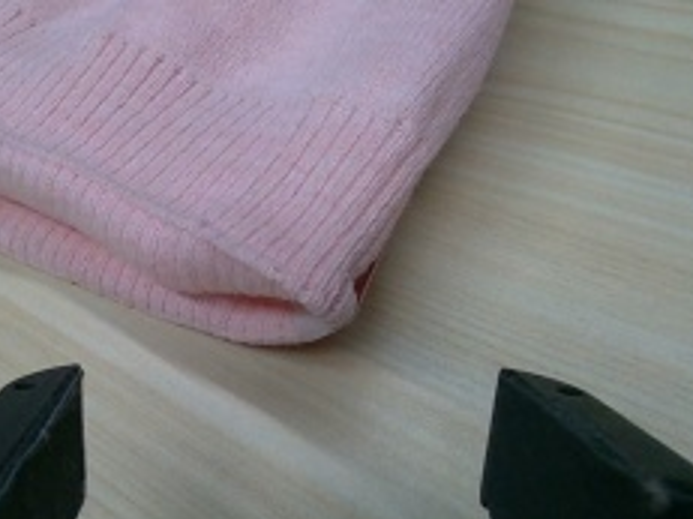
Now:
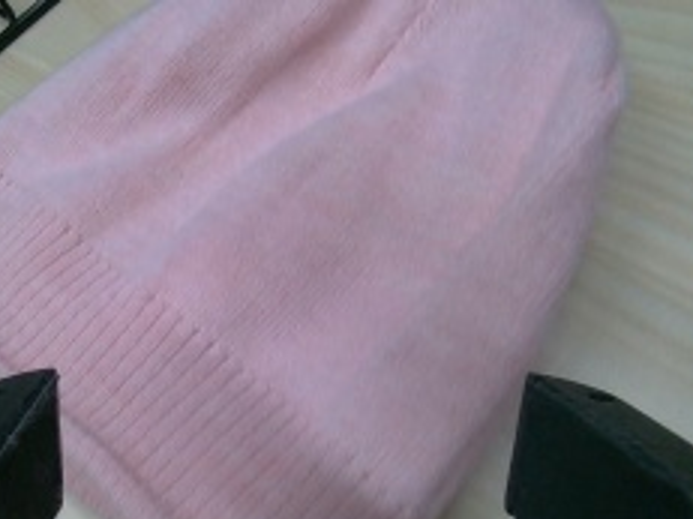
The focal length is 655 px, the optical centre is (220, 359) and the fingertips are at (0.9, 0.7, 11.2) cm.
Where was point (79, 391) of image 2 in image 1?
[42, 130]
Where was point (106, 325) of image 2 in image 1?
[67, 69]
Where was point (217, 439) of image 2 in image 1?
[195, 139]
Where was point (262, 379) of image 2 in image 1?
[234, 94]
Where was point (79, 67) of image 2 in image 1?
out of view
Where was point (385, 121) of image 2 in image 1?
out of view
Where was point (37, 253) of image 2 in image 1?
out of view
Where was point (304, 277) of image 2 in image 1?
[269, 0]
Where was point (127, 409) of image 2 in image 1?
[95, 136]
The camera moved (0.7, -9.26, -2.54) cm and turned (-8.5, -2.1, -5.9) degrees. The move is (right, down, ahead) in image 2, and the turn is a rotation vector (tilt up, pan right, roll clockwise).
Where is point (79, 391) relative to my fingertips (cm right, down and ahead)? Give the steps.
Match in image 1: (42, 130)
Lens distortion: small
Without the rotation = (42, 130) rotated by (8.5, 2.1, 5.9) degrees = (87, -1)
Disparity in y = -1 - 391 = -392 px
Pixels from centre = -1 - 359 = -360 px
Depth = (focal length * move down - pixels from centre * move ahead) / disparity = (655 * (-9.26) - (-360) * (-2.54)) / (-392) = (-6065.3 - 914.4) / (-392) = -6979.7 / (-392) = 17.8 cm
Right of the camera = (x - centre x) * depth / focal length = (79 - 220) * 17.8 / 655 = -3.8 cm
Down from the camera = (y - centre y) * depth / focal length = (391 - 359) * 17.8 / 655 = 0.9 cm
Offset = (right, down, depth) - fingertips = (-3.8, 0.9, 17.8) - (0.9, 0.7, 11.2) = (-4.7, 0.2, 6.6) cm
Between the fingers? no
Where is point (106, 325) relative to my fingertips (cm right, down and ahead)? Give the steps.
Match in image 1: (67, 69)
Lens distortion: small
Without the rotation = (67, 69) rotated by (8.5, 2.1, 5.9) degrees = (118, -68)
Disparity in y = -68 - 325 = -393 px
Pixels from centre = -68 - 359 = -427 px
Depth = (focal length * move down - pixels from centre * move ahead) / disparity = (655 * (-9.26) - (-427) * (-2.54)) / (-393) = (-6065.3 - 1084.58) / (-393) = -7149.88 / (-393) = 18.2 cm
Right of the camera = (x - centre x) * depth / focal length = (106 - 220) * 18.2 / 655 = -3.2 cm
Down from the camera = (y - centre y) * depth / focal length = (325 - 359) * 18.2 / 655 = -0.9 cm
Offset = (right, down, depth) - fingertips = (-3.2, -0.9, 18.2) - (0.9, 0.7, 11.2) = (-4.1, -1.6, 7.0) cm
Between the fingers? no
